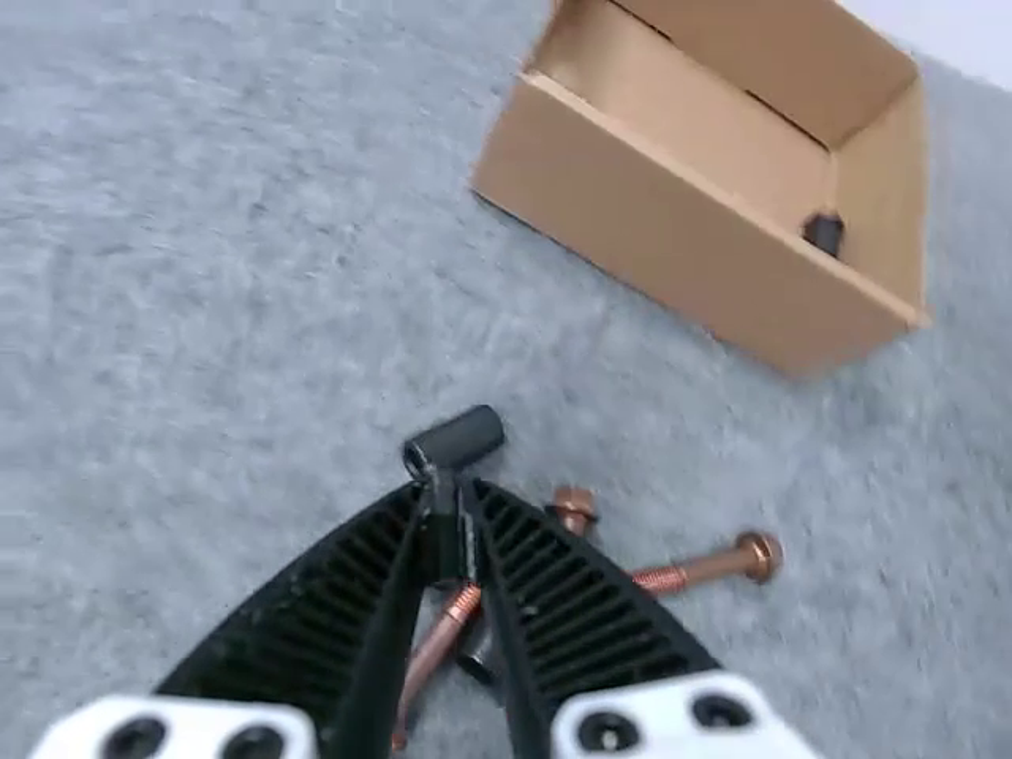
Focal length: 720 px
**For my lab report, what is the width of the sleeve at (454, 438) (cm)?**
1.7 cm.

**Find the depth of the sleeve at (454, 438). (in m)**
0.248 m.

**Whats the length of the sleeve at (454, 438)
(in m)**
0.038 m.

